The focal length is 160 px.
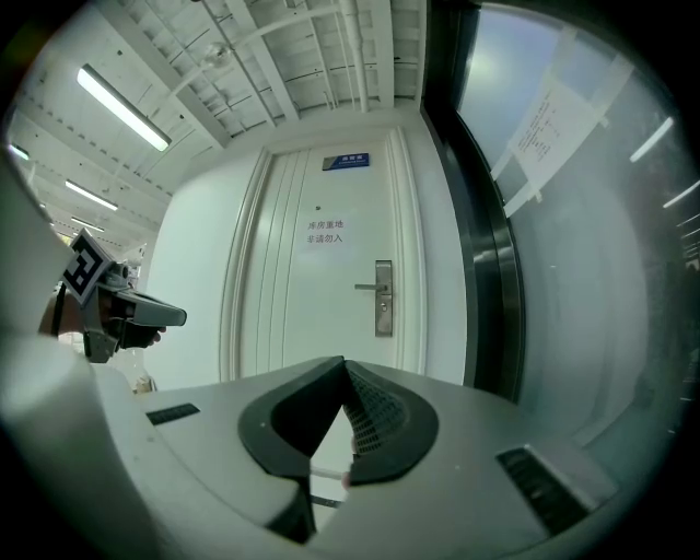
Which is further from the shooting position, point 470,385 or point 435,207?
point 435,207

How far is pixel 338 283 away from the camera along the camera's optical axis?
29.74 inches

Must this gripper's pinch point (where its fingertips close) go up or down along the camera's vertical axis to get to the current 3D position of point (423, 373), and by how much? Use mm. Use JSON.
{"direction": "down", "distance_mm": 326}

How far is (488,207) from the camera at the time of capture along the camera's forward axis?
60.3cm

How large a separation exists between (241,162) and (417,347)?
174.5cm

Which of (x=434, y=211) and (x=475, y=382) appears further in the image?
(x=434, y=211)

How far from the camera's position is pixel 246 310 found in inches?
31.41

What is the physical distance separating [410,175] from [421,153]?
24.9cm

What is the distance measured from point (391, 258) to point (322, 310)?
39.5 centimetres

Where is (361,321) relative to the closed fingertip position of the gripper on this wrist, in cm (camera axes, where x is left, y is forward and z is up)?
(-6.1, 59.9, -13.1)

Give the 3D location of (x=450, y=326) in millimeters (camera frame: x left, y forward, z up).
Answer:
(-422, 615, -199)

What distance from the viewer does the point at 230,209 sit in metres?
0.929

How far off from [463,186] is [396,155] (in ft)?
1.390

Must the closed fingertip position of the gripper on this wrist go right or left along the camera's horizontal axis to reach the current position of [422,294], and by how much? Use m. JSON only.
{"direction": "right", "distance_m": 0.307}

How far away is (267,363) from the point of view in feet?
2.362

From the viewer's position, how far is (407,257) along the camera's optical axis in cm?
69.1

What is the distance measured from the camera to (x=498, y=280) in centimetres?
54.8

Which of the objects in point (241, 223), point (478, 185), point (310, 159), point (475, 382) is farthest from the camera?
point (310, 159)

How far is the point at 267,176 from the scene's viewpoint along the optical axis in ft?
3.207

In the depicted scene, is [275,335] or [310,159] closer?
[275,335]

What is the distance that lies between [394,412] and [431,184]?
100.2 cm

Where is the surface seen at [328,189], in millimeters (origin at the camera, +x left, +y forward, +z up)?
(118, 882, 516)

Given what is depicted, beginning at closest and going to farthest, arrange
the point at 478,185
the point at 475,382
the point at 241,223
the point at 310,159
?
1. the point at 475,382
2. the point at 478,185
3. the point at 241,223
4. the point at 310,159

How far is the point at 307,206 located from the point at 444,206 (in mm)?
734

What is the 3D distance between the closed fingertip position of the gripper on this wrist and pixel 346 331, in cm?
62.4

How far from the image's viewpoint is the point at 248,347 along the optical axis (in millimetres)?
752

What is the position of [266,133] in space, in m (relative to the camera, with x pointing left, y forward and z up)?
(0.729, 1.083, 1.279)
